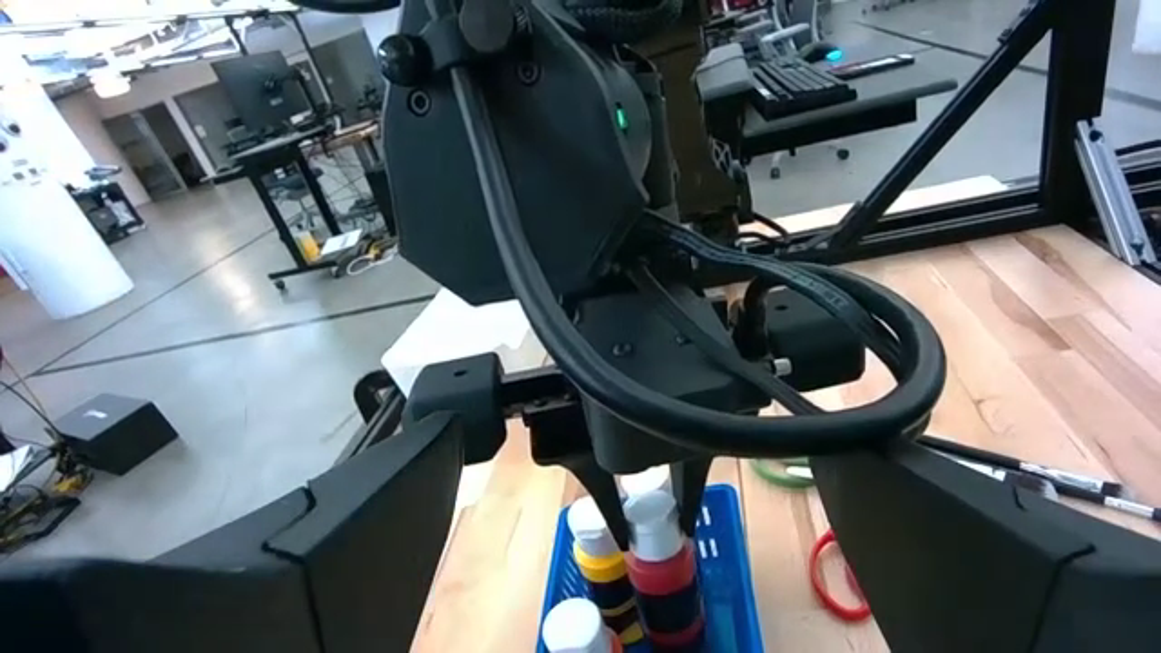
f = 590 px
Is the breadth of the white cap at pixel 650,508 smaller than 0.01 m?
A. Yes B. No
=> B.
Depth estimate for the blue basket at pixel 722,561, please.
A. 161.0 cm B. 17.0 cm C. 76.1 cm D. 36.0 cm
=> D.
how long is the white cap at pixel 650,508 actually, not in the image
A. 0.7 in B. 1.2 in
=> B.
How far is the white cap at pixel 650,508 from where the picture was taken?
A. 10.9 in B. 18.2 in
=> A.
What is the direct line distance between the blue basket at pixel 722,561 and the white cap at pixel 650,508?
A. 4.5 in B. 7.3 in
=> A.
